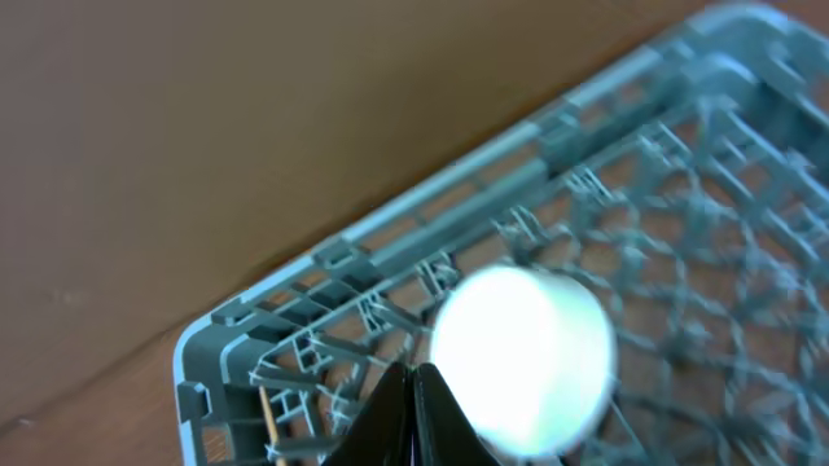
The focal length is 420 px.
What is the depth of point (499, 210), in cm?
35.4
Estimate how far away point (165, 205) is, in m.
0.327
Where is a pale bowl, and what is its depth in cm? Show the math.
Location: (521, 356)
Edge pixels: (475, 271), (584, 437)
Span in the image = √((584 − 475)² + (437 − 271)²) = 199 px
Actual span ≈ 11.3 cm
Distance = focal length × actual span ÷ span in the image = 420 × 11.3 ÷ 199 = 23.8 cm
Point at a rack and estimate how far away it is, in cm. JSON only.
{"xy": [311, 277], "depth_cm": 34.2}
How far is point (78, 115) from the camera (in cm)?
24.8
